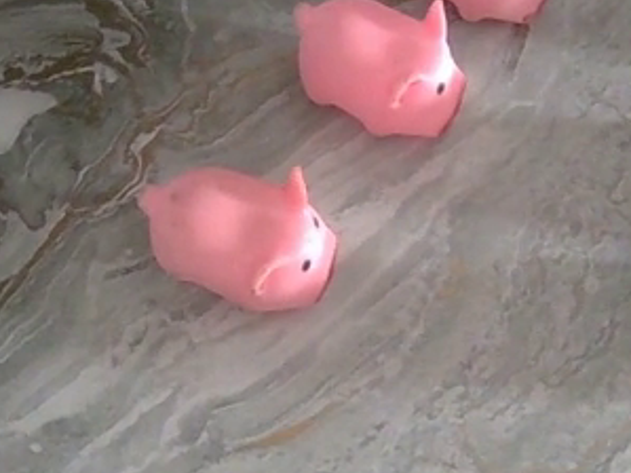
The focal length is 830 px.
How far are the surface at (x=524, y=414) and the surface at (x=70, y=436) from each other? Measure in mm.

114

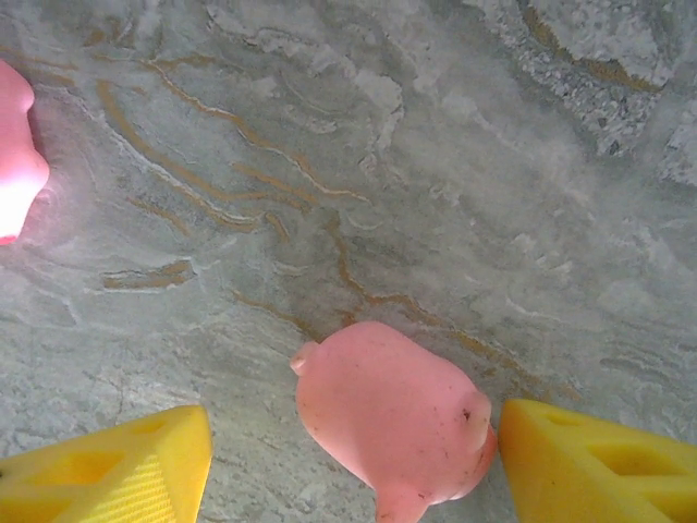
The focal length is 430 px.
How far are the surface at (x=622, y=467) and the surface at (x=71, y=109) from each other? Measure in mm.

142

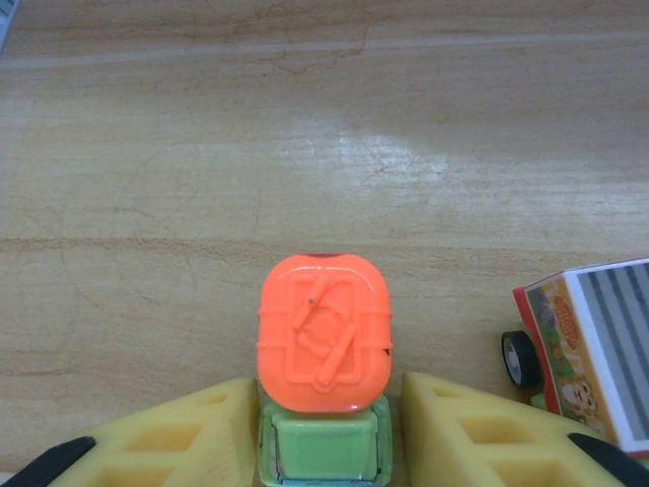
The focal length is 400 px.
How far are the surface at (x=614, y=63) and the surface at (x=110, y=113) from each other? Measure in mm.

162

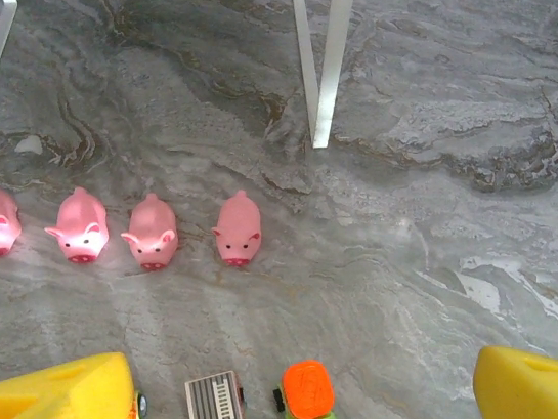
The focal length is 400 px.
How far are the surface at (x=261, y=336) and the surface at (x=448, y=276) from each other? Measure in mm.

139

